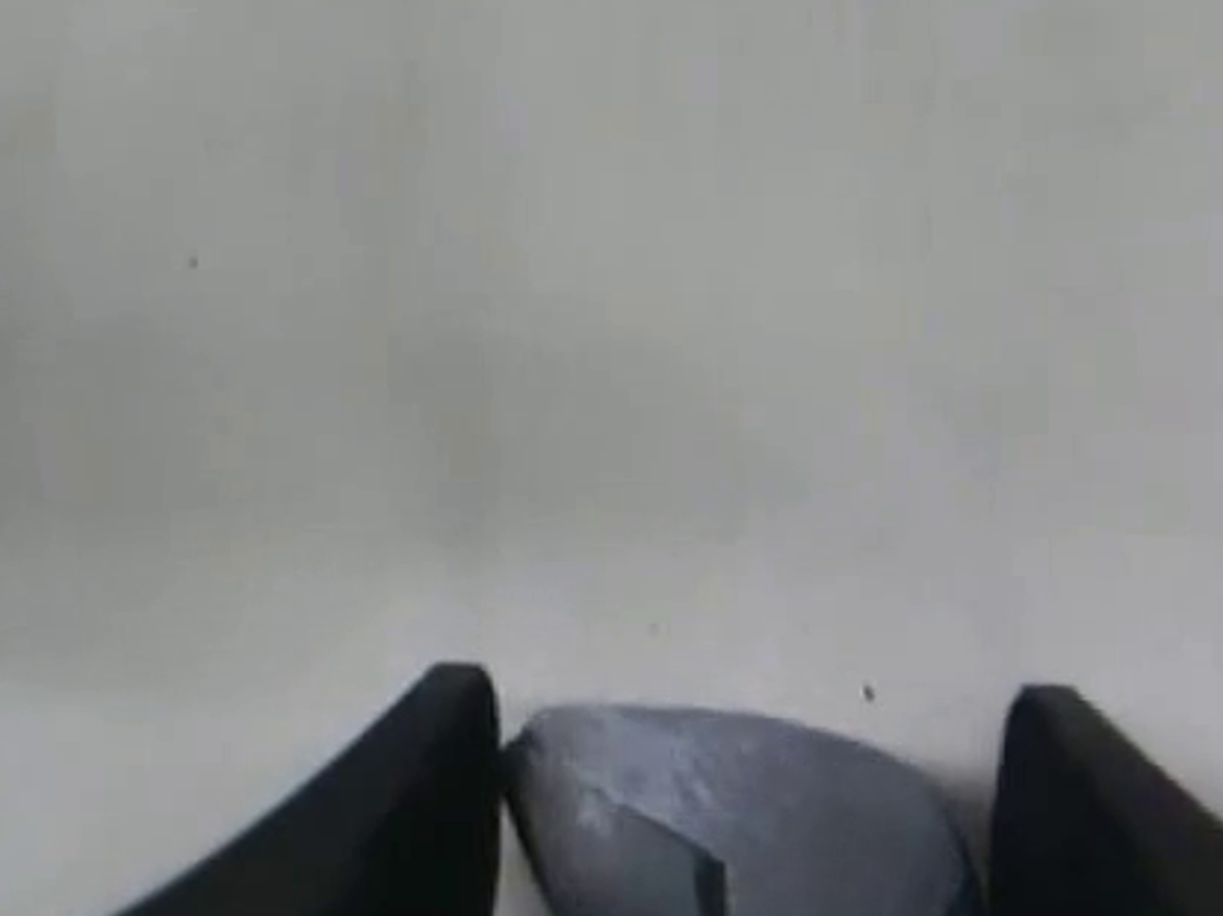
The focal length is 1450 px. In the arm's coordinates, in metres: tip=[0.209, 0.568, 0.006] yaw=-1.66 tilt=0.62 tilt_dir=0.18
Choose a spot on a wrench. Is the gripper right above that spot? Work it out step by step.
Wrench: at (748, 896)
Going straight down, the gripper lands at: (734, 827)
Offset right in the picture ≈ 0.002 m
Offset up in the picture ≈ -0.004 m
Picture right, in the arm's axes = (cos(yaw), sin(yaw)) = (cos(-1.66), sin(-1.66)) = (-0.089, -0.996)
Picture up, in the arm's axes = (-sin(yaw), cos(yaw)) = (0.996, -0.089)
Move = offset right × picture right + offset up × picture up = 0.002 × (-0.089, -0.996) + (-0.004) × (0.996, -0.089) = (-0.004, -0.002) m
Goal = tip + move = (0.209, 0.568) + (-0.004, -0.002) = (0.205, 0.566) m
Length of the move = √((-0.004)² + (-0.002)²) = 0.004 m
Lined up (within 0.02 m)? 0.004 < 0.02, so yes
